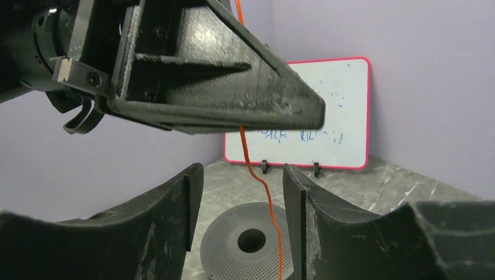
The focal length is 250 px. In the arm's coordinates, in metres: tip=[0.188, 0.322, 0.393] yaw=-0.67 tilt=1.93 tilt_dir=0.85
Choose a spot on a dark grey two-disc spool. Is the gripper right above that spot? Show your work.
Dark grey two-disc spool: pixel (239, 243)
Where the gripper would land: (242, 170)
Error right in the image ~ -0.063 m
Error up in the image ~ 0.210 m, after correcting for the viewing angle (in raw pixels, the point is below the landing spot)
Image right, in the arm's axes = (cos(yaw), sin(yaw)) = (cos(-0.67), sin(-0.67)) = (0.784, -0.621)
Image up, in the arm's axes = (-sin(yaw), cos(yaw)) = (0.621, 0.784)
Move = error right * image right + error up * image up = -0.063 * (0.784, -0.621) + 0.210 * (0.621, 0.784) = (0.081, 0.204) m
Target = tip + move = (0.188, 0.322) + (0.081, 0.204) = (0.269, 0.526) m
Length of the move = sqrt(0.081**2 + 0.204**2) = 0.219 m
Lined up (within 0.02 m)? 0.219 >= 0.02, so no
